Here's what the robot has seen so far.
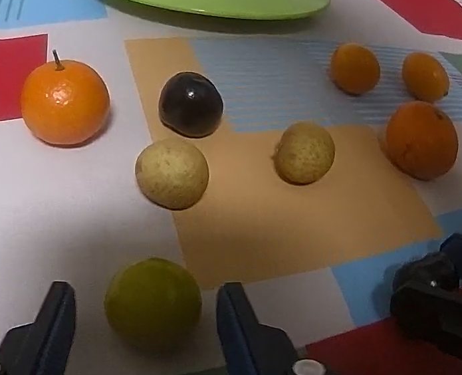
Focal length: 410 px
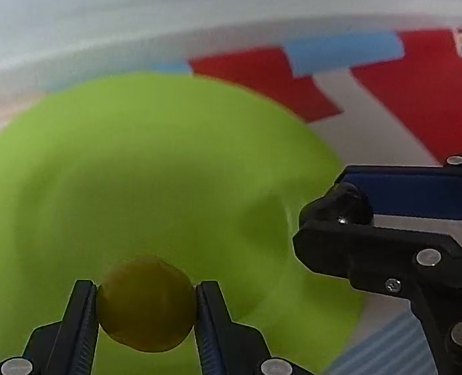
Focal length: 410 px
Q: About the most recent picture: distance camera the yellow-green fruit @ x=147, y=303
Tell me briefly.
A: About 3.9 in from the camera.
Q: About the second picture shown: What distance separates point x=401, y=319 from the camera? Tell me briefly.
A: That's 7.9 in.
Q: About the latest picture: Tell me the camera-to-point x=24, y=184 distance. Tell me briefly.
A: Roughly 7.8 in from the viewpoint.
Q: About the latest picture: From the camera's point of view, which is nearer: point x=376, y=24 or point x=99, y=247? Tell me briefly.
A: It's point x=99, y=247.
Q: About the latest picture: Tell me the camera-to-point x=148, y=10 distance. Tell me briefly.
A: Estimated at 10.3 in.
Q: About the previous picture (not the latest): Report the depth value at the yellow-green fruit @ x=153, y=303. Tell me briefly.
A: About 4.3 in.
